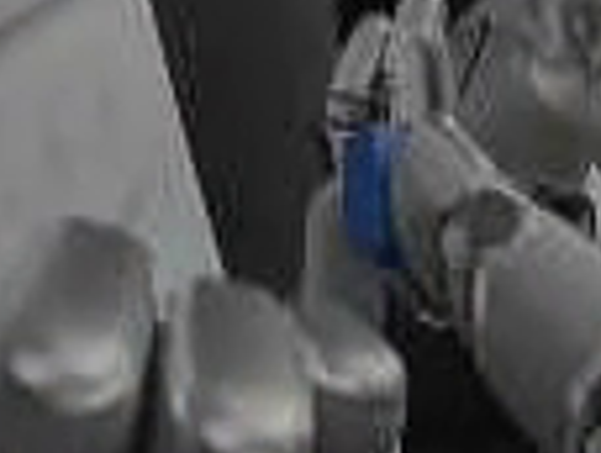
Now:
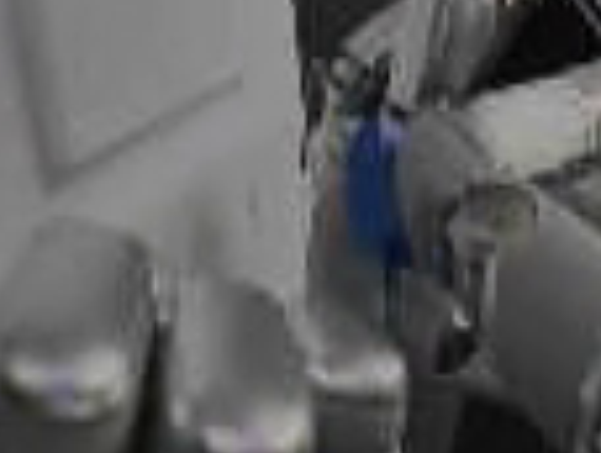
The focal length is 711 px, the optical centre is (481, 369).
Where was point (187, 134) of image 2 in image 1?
[29, 39]
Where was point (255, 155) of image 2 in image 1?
[103, 54]
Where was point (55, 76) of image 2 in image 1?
out of view
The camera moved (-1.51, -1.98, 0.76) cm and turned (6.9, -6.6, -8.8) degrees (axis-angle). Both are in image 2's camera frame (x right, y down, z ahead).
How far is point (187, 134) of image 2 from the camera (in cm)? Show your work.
In image 1: (29, 39)
Lens distortion: too large to triangulate
Estimated depth ≈ 20.2 cm
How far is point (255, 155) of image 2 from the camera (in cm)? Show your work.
In image 1: (103, 54)
Lens distortion: too large to triangulate
Estimated depth ≈ 25.0 cm
